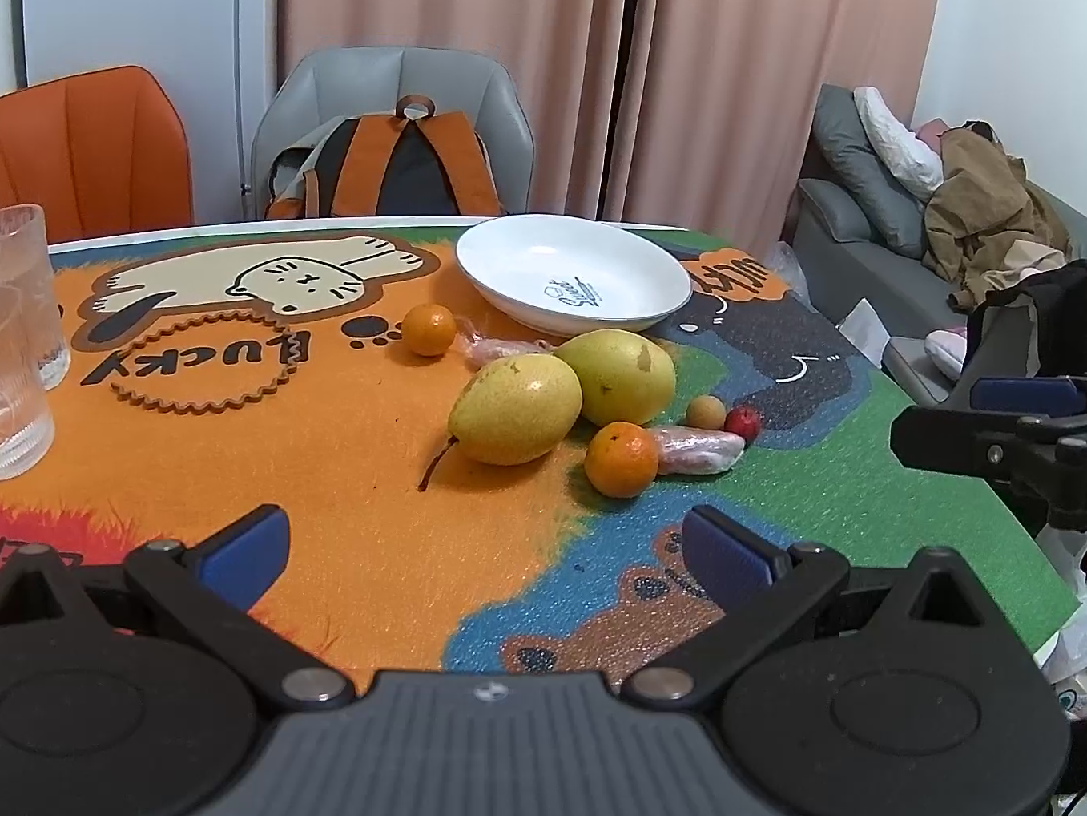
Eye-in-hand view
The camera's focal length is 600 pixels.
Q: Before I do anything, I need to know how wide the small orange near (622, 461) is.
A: 0.042 m
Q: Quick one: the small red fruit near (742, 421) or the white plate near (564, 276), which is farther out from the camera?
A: the white plate
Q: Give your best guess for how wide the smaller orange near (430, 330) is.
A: 0.041 m
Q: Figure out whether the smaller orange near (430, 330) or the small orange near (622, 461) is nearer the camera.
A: the small orange
